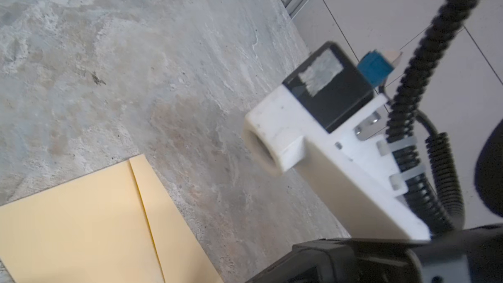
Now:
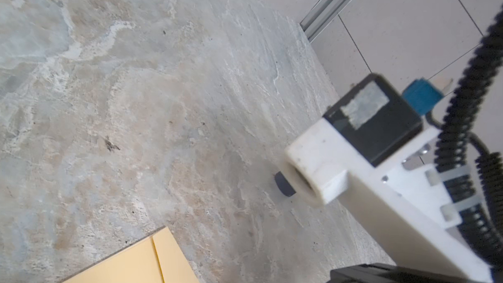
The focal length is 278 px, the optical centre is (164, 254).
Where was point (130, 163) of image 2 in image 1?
[114, 96]
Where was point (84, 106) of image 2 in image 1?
[73, 44]
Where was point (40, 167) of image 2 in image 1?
[35, 88]
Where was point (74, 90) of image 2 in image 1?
[64, 30]
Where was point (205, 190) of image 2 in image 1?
[184, 128]
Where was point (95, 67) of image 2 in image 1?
[82, 14]
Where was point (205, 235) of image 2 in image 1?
[184, 164]
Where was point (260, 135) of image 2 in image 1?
[238, 90]
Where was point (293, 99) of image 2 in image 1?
[272, 64]
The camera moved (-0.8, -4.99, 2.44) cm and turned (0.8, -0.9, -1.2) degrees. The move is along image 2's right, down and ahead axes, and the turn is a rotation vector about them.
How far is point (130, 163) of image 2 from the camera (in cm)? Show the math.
Match in image 1: (114, 96)
Lens distortion: small, but non-square pixels can throw off triangulation
Depth by eye ≈ 17.9 cm
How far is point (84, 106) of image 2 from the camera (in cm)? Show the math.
Match in image 1: (73, 44)
Lens distortion: small, but non-square pixels can throw off triangulation
Depth by eye ≈ 17.5 cm
